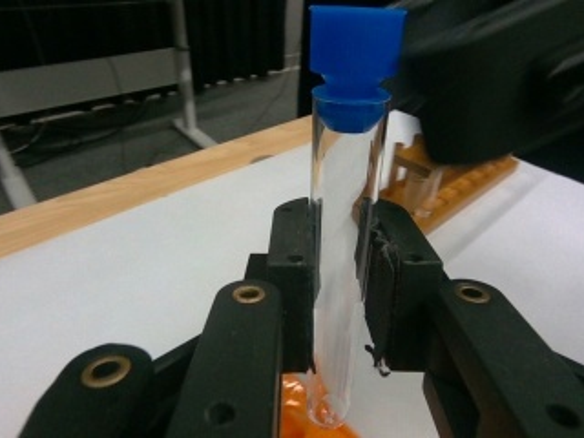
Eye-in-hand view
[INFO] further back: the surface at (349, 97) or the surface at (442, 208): the surface at (442, 208)
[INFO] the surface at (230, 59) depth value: 2398 millimeters
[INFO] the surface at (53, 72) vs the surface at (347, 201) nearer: the surface at (347, 201)
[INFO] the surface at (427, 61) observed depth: 71 millimeters
